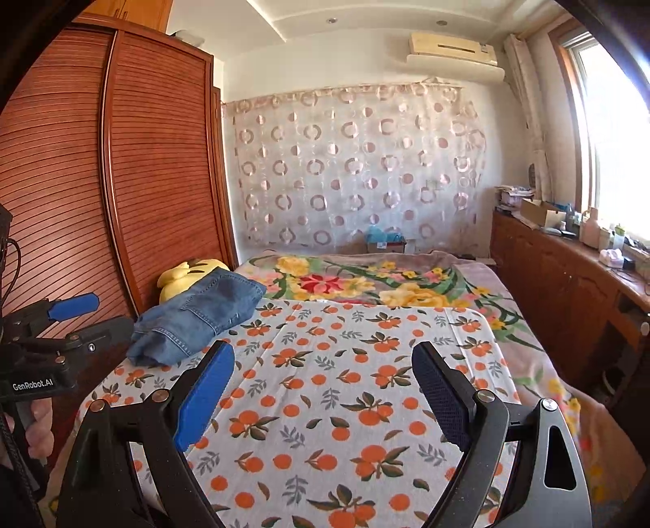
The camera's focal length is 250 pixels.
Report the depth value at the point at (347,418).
27.3 centimeters

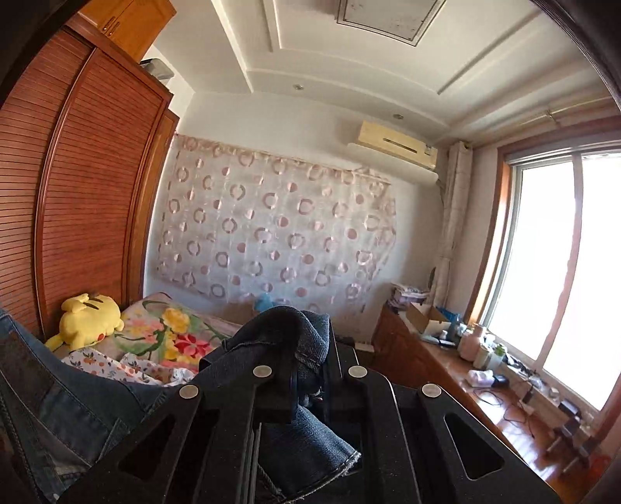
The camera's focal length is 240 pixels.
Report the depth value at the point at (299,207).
211.0 centimeters

